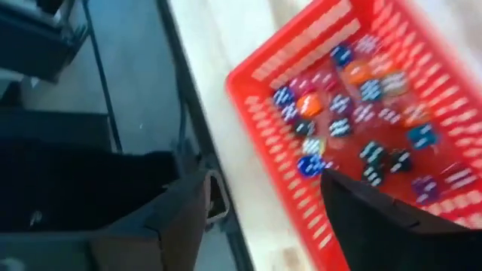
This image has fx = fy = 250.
<question>For alignment with the blue die located at [422, 135], how should the TCP move sideways and vertically in the tool frame, in millimeters? Number only. Count right and down as positive.</question>
<answer>(102, -1)</answer>
<question>Ignoring left-right and up-down, how far ahead of the fingers along the approach axis is the basket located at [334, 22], in millimeters? Number only.</question>
<answer>83</answer>
<question>Vertical misalignment, gripper frame, to the basket: how much and which way, in millimeters? Number only. Count down as positive.</question>
<answer>-69</answer>
<question>How far is the fingertip position from the dice located at [303, 125], in millimeters? Number only.</question>
<answer>100</answer>
<question>Would lining up on the basket mean heading right?</question>
<answer>Yes</answer>
<question>Work out how far the blue die located at [422, 135] is from the camera's viewpoint. Give it in millimeters. Number only.</question>
<answer>155</answer>
